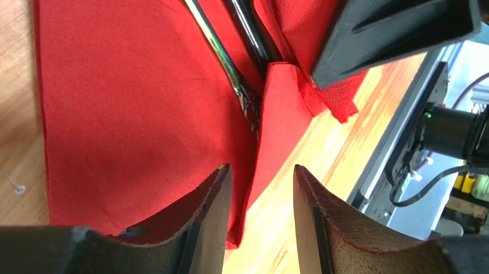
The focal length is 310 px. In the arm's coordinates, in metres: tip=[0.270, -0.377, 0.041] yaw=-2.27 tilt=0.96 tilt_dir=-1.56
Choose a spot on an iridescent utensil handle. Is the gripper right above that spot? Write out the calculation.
Iridescent utensil handle: pixel (250, 100)
Going straight down, the gripper lands at: (223, 156)
Error right in the image: about 0.018 m
Error up in the image: about 0.028 m
Image right, in the arm's axes = (cos(yaw), sin(yaw)) = (cos(-2.27), sin(-2.27)) = (-0.644, -0.765)
Image up, in the arm's axes = (-sin(yaw), cos(yaw)) = (0.765, -0.644)
Move = error right * image right + error up * image up = 0.018 * (-0.644, -0.765) + 0.028 * (0.765, -0.644) = (0.010, -0.032) m
Target = tip + move = (0.270, -0.377) + (0.010, -0.032) = (0.280, -0.409) m
Length of the move = sqrt(0.010^2 + (-0.032)^2) = 0.034 m
Lined up (within 0.02 m)? 0.034 >= 0.02, so no
